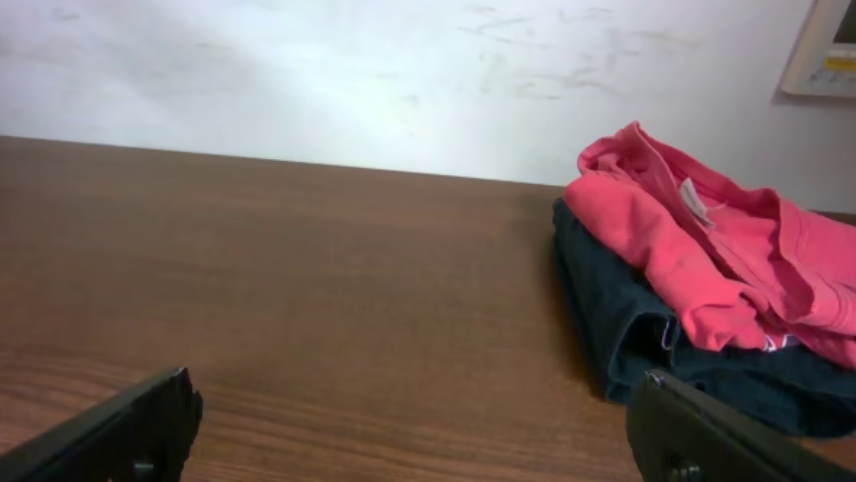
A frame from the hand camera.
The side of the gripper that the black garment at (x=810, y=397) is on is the right.
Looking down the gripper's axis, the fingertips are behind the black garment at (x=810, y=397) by 14.7 centimeters.
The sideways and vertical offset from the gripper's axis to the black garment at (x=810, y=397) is 24.6 centimeters to the right and 14.8 centimeters down.
